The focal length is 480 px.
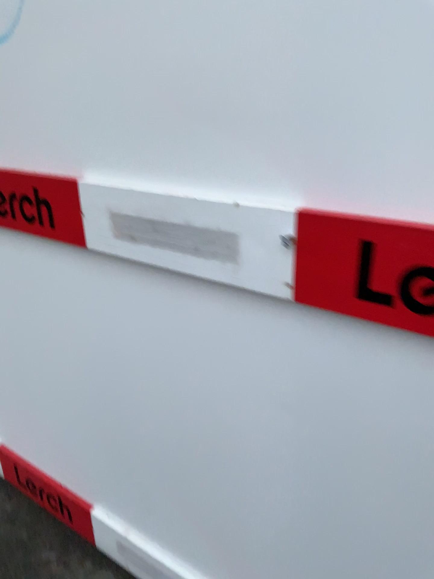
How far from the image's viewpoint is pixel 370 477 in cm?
80

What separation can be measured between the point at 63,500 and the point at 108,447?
0.39 meters

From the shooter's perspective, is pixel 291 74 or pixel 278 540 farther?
pixel 278 540

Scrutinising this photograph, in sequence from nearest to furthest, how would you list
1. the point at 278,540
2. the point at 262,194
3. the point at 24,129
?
the point at 262,194 → the point at 278,540 → the point at 24,129

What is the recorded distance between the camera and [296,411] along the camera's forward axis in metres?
0.86

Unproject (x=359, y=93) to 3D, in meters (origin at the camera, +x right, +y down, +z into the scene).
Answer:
(0.18, -0.24, 0.61)

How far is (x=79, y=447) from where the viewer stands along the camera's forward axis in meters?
1.39

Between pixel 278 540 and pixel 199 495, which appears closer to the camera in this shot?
pixel 278 540

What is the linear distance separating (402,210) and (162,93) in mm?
434

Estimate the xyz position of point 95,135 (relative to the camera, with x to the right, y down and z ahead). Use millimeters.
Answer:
(-234, -285, 933)

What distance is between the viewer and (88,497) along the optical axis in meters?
1.46

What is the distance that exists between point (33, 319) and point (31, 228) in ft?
0.94

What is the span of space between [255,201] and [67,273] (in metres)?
0.58

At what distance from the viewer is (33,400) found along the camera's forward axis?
58.1 inches

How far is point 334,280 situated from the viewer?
0.70 meters

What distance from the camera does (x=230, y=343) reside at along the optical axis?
0.90m

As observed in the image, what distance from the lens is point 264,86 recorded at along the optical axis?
0.69 metres

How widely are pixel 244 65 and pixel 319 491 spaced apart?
730 millimetres

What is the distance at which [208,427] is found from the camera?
3.34 feet

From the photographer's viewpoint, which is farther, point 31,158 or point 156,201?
point 31,158

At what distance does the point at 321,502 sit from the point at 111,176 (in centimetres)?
73

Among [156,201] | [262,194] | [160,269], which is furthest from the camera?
[160,269]

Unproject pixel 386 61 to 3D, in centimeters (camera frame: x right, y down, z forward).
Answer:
(21, -27, 58)
